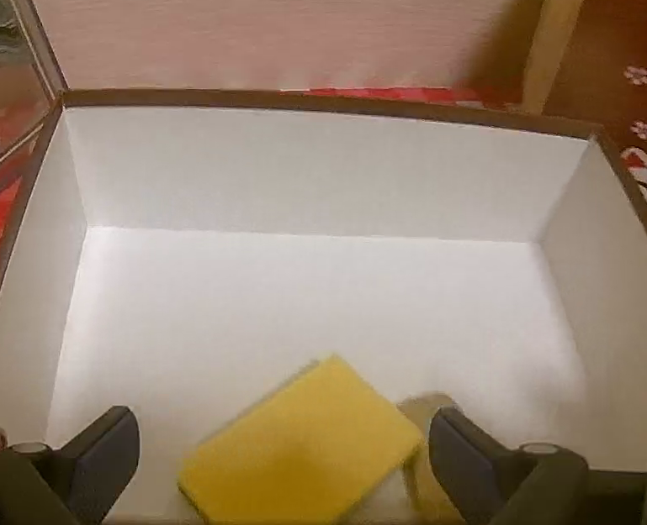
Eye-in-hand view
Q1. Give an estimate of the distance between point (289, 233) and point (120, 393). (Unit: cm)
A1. 16

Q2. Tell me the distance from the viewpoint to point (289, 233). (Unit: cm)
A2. 43

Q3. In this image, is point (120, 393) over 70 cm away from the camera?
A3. no

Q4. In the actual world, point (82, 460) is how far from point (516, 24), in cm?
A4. 57

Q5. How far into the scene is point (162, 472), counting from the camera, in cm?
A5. 31

